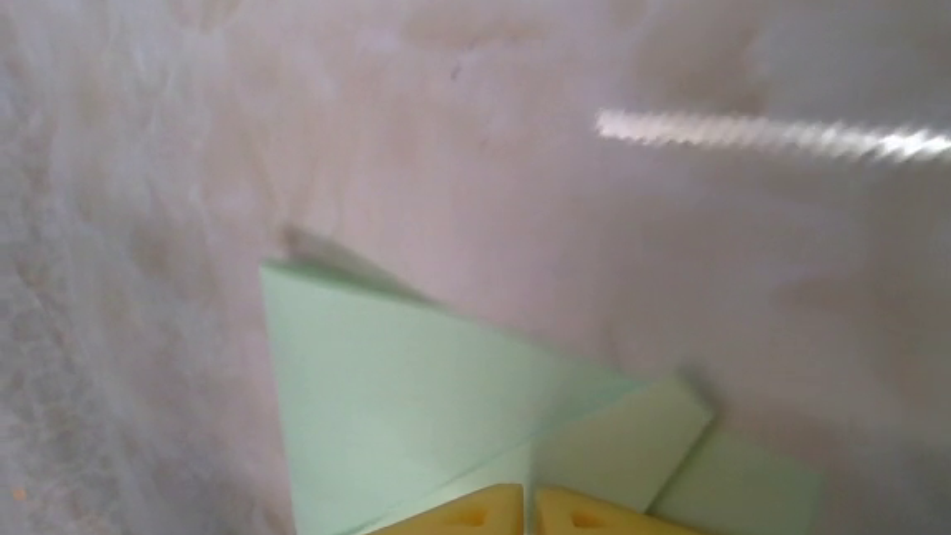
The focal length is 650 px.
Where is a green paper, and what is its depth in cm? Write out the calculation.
Location: (738, 492)
Edges: (679, 469), (813, 517)
Span in pixels = √((813 - 679)² + (517 - 469)²) = 142 px
Physical span ≈ 1.5 cm
Distance from the camera = focal length · physical span / span in pixels = 650 · 1.5 / 142 = 6.9 cm
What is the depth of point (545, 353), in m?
0.087
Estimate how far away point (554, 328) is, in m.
0.085
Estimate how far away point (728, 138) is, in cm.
6.5
